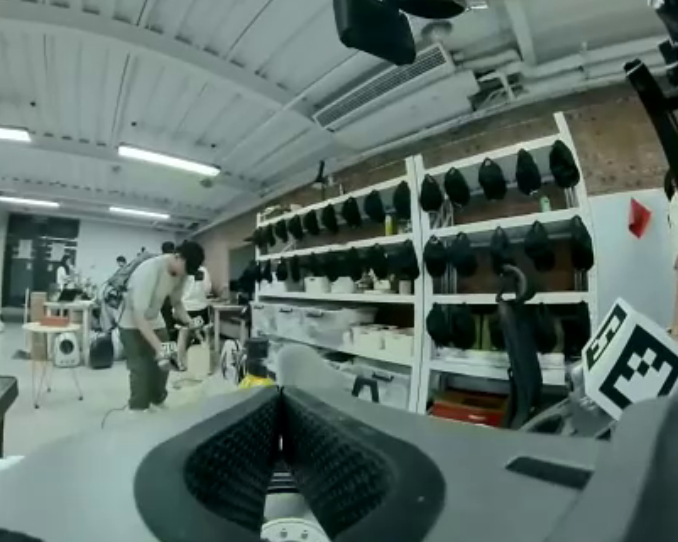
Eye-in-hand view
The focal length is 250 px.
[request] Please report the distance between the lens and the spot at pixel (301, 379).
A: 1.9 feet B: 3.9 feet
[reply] B
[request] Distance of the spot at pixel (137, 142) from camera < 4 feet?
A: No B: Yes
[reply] A
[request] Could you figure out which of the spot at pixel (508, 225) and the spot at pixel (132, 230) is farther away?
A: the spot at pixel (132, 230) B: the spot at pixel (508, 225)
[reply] A
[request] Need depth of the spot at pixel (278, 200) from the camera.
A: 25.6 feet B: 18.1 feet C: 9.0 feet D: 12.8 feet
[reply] D
